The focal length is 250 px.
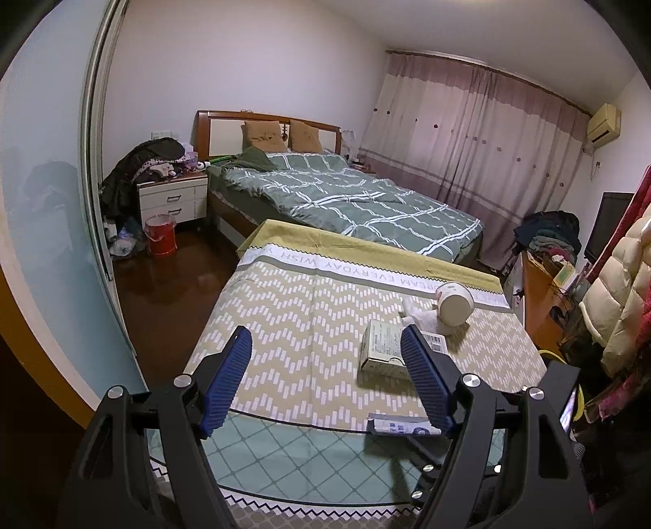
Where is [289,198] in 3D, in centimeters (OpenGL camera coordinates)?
(-18.2, 38.2, -132.9)

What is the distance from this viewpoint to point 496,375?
0.309 metres

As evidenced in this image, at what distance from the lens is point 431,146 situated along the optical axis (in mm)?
2833

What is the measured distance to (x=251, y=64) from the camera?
1.763m

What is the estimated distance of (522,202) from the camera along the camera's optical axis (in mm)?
2220

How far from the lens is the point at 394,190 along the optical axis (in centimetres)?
219.6

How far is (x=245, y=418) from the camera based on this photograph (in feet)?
0.684

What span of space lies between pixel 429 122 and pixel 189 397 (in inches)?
143.52

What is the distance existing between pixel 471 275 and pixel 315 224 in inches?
30.47

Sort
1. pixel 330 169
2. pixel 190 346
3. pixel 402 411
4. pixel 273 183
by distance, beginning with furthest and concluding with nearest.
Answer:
pixel 330 169 > pixel 273 183 > pixel 190 346 > pixel 402 411

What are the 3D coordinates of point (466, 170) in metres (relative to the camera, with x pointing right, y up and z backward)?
(1.808, 1.244, -2.620)

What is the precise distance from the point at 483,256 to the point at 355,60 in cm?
308.6

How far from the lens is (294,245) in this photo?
52.0 cm

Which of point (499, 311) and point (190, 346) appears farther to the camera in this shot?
point (190, 346)

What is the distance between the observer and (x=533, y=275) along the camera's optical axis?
1.299m

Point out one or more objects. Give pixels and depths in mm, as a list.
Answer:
- table [285,326]: 332 mm

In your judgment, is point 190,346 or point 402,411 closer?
point 402,411

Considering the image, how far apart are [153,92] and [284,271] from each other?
2.151m
